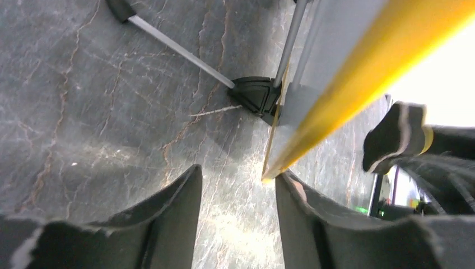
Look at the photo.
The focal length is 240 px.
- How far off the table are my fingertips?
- I'd estimate 4.2 cm.
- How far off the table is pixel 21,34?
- It's 0.0 cm up.
